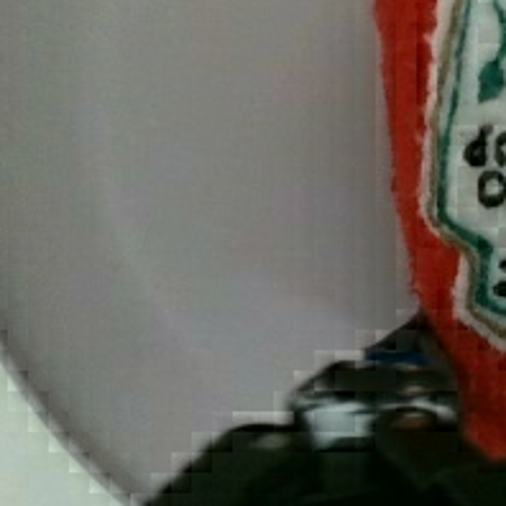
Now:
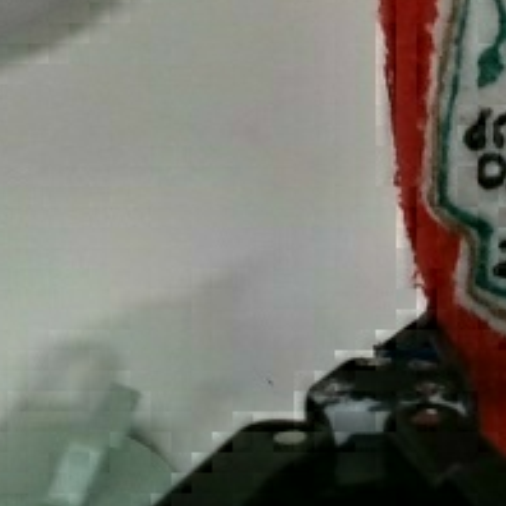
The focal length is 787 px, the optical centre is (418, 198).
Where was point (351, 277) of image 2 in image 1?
out of view
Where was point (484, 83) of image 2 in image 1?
moved
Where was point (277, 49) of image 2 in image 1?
out of view
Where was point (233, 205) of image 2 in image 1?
out of view
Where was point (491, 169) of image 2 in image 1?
moved
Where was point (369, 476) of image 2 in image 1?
on the gripper
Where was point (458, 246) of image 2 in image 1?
moved
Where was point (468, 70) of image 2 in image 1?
moved
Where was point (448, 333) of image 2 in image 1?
on the gripper
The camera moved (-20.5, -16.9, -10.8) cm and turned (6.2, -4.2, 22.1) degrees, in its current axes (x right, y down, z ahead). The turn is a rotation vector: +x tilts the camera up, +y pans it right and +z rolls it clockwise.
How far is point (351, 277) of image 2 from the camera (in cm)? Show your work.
Same point in image 1: out of view, so can't triangulate
Depth by eye ≈ 29.9 cm
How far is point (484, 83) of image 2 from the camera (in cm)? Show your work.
Same point in image 1: it moved, so can't triangulate
Depth by eye ≈ 14.2 cm
